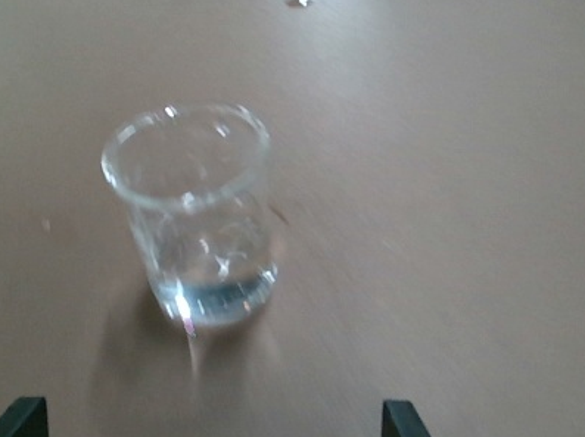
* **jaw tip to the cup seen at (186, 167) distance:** 12cm
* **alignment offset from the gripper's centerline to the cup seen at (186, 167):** left 2cm, then up 7cm
